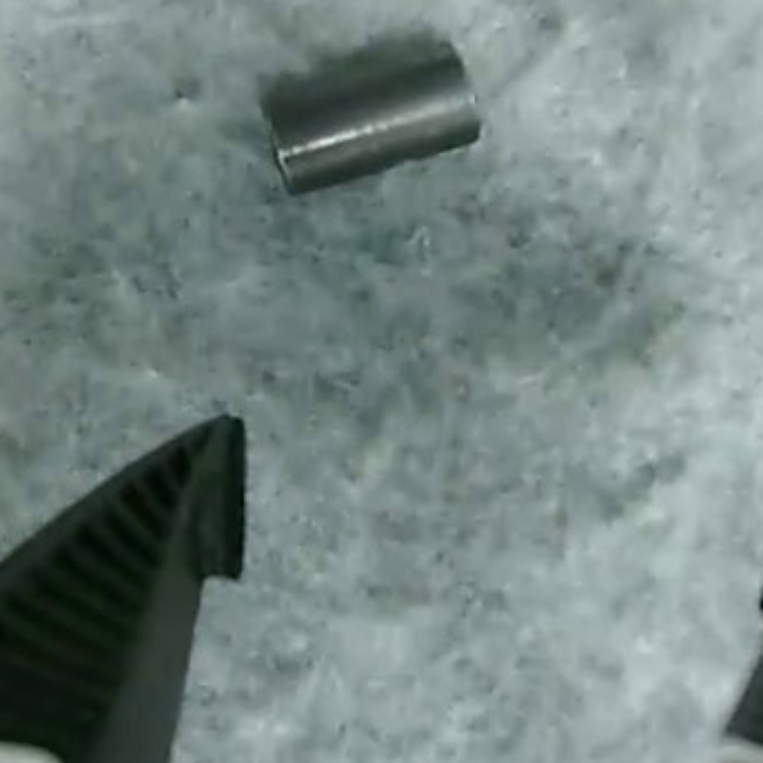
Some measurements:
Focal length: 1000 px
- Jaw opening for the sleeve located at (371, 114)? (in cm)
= 3.3
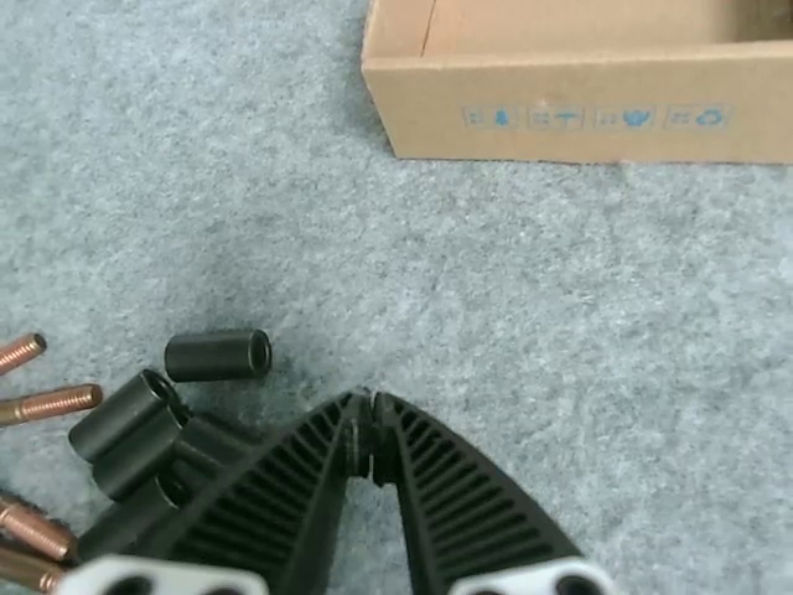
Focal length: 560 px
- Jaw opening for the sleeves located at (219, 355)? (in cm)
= 1.7
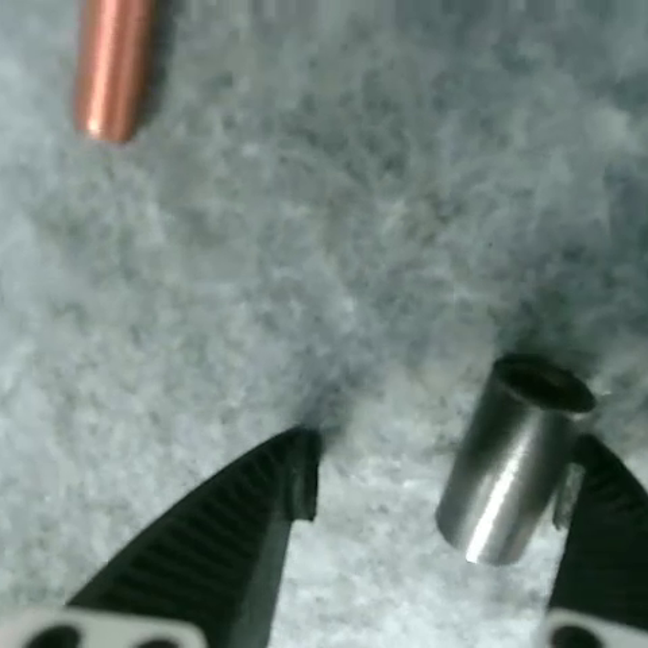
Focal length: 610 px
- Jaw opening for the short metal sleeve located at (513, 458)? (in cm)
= 1.8
